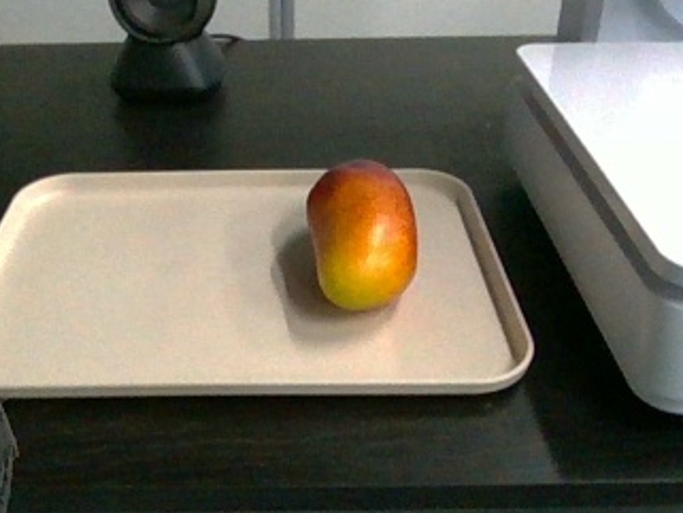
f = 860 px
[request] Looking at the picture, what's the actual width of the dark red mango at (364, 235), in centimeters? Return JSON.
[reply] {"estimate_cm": 5.8}
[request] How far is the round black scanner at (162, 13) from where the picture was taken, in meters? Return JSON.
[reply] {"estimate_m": 0.712}
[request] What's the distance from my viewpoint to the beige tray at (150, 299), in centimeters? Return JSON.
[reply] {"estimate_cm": 48.2}
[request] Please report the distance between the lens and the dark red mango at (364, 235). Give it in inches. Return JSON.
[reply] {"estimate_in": 17.5}
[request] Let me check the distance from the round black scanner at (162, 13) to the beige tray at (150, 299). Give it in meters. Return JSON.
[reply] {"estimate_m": 0.318}
